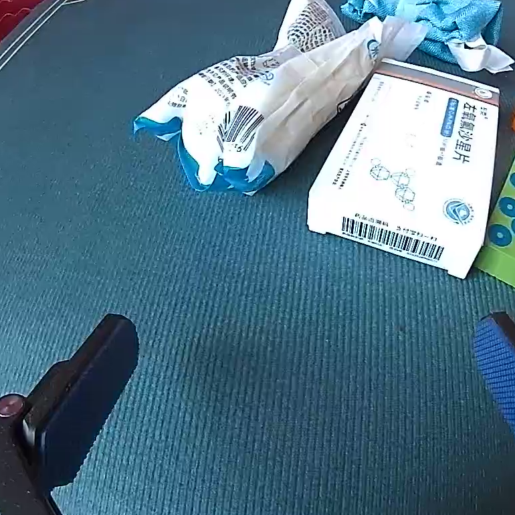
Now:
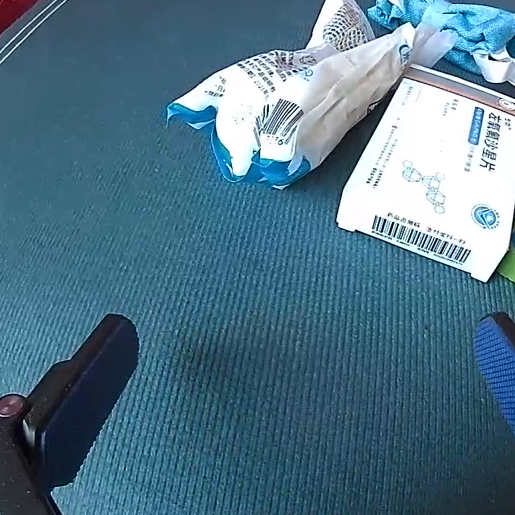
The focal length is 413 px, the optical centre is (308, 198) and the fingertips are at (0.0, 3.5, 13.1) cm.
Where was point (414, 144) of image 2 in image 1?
[383, 141]
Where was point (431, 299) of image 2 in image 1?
[406, 299]
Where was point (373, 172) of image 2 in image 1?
[340, 172]
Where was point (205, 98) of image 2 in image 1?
[169, 110]
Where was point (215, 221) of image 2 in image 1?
[188, 231]
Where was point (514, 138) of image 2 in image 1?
[491, 127]
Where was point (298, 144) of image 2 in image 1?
[259, 150]
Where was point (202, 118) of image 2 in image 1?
[168, 130]
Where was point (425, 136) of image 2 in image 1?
[394, 132]
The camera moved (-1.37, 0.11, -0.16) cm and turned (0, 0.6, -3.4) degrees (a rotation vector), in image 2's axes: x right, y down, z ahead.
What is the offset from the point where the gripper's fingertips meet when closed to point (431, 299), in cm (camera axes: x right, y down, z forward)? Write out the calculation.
Match in image 1: (406, 299)
Lens distortion: too large to triangulate
Depth ~ 14.1 cm
Right of the camera ~ 4.4 cm
Down from the camera ~ 3.6 cm
Offset = (right, down, depth) - fingertips = (4.4, 3.6, 14.1) - (0.0, 3.5, 13.1) = (4.4, 0.1, 1.0) cm
Between the fingers? maybe
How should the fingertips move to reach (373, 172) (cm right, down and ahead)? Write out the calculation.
Match in image 1: (340, 172)
Lens distortion: small
Without the rotation = (340, 172) rotated by (0, -0.6, 3.4) degrees = (337, 174)
Shift in x = 337 - 373 = -36 px
Pixels from centre = 337 - 308 = 29 px
Depth = (focal length * move right - pixels from centre * move ahead) / shift = (413 * (-1.37) - 29 * (-0.16)) / (-36) = (-565.81 - (-4.64)) / (-36) = -561.17 / (-36) = 15.6 cm
Right of the camera = (x - centre x) * depth / focal length = (373 - 308) * 15.6 / 413 = 2.5 cm
Down from the camera = (y - centre y) * depth / focal length = (172 - 198) * 15.6 / 413 = -1.0 cm
Offset = (right, down, depth) - fingertips = (2.5, -1.0, 15.6) - (0.0, 3.5, 13.1) = (2.5, -4.5, 2.5) cm
Between the fingers? no
